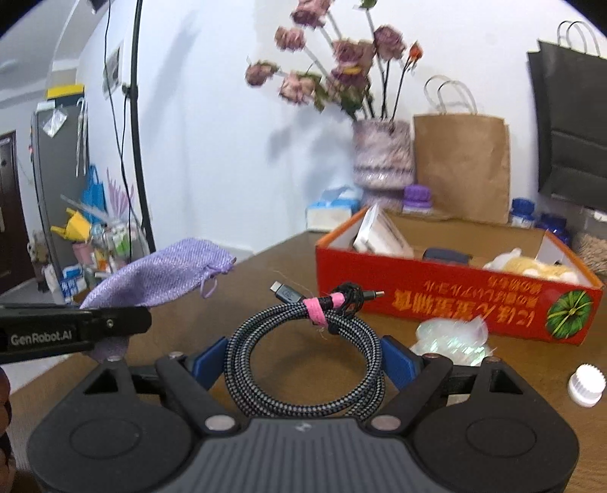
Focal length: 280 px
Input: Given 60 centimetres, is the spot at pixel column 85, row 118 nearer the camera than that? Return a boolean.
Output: false
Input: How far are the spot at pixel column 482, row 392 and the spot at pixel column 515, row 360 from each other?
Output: approx. 19.9 centimetres
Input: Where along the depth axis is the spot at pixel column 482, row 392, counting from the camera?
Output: approx. 6.4 centimetres
